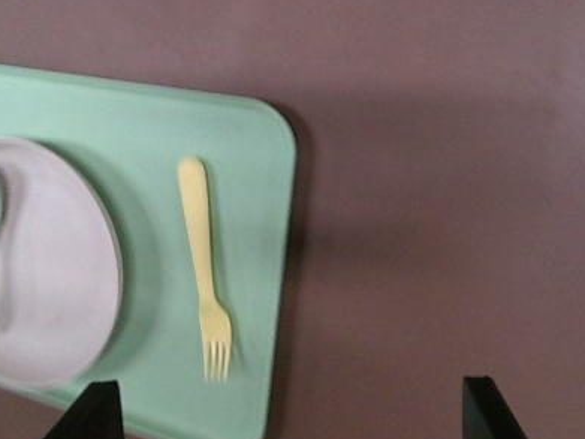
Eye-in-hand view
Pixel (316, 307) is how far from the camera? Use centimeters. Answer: The camera is 40.4 cm from pixel (316, 307).
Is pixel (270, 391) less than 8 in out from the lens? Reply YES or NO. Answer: NO
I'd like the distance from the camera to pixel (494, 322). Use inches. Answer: It's 14.2 in away.
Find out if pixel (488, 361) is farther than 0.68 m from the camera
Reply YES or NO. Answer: NO
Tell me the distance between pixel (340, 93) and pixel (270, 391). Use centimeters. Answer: Around 21.7 cm.
